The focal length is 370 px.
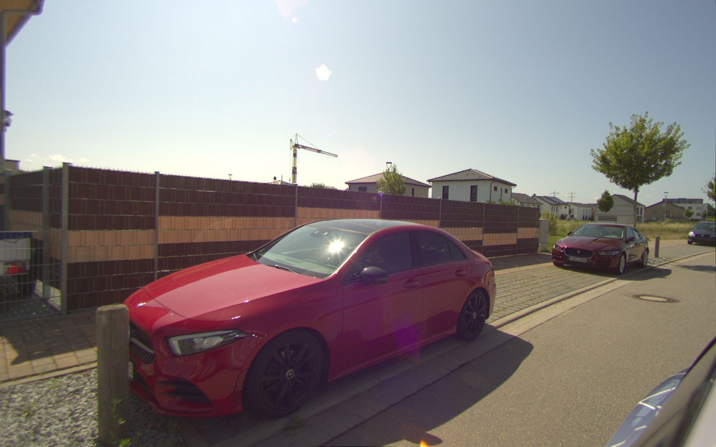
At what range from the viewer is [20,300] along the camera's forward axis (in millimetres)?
5032

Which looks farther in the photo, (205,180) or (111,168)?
(205,180)

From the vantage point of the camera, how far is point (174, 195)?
5.62 m

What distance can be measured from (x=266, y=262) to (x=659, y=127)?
17507 millimetres

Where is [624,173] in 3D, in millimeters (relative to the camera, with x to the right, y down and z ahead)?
(11261, -1856, 15396)

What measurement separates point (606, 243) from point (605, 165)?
6.78 metres

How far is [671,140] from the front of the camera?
13.8 meters

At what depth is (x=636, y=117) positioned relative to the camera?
14742 millimetres

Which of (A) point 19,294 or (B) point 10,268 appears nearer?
(B) point 10,268

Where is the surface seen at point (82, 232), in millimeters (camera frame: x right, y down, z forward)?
(-3544, 169, 4844)

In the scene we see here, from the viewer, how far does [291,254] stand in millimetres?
4543

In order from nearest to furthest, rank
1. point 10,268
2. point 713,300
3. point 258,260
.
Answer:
point 258,260, point 10,268, point 713,300

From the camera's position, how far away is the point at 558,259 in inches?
456

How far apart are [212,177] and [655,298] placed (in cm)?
863

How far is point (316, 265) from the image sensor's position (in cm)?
492

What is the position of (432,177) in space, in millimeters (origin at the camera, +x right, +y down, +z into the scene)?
(11983, -6030, 56115)

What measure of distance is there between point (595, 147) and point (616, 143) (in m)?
0.73

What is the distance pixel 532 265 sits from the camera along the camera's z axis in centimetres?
1114

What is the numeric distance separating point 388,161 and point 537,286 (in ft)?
78.7

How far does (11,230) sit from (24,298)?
272 cm

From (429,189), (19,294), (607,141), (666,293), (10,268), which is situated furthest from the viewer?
(429,189)

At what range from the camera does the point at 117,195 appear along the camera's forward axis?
16.6 ft

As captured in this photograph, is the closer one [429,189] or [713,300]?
[713,300]
